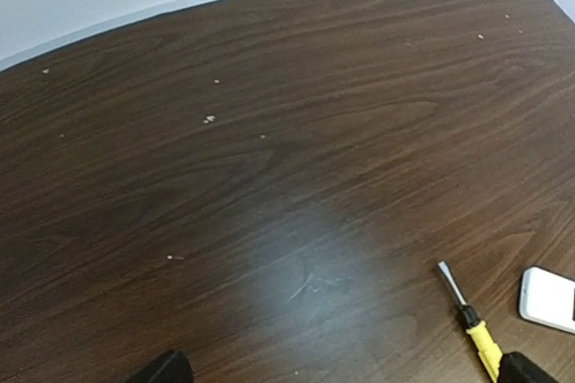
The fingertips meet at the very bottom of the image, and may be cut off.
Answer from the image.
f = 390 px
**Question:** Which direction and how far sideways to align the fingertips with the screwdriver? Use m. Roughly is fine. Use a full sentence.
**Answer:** Compared with the fingertips, the screwdriver sits off to the side by 0.13 m right.

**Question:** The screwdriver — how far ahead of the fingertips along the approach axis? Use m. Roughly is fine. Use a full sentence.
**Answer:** The forward distance from the fingertips along the approach axis to the screwdriver is 0.15 m.

